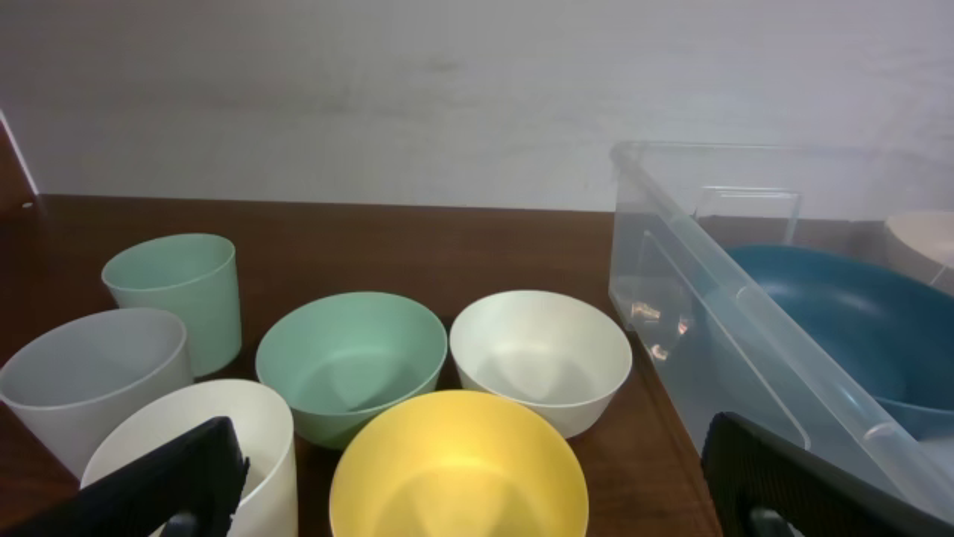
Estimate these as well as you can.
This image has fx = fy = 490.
Lining the jaws up with the yellow bowl at x=458, y=469 requires a translation of 1 cm left and 16 cm down.
Measured sideways from the fingers, the position of the white cup at x=105, y=364 is 21 cm left.
Compared with the jaws, the white bowl at x=541, y=351 is off to the right.
In the gripper's forward direction, the gap from the tips to the white bowl at x=541, y=351 measures 24 cm.
The estimated depth of the white cup at x=105, y=364 from the camera is 27 cm.
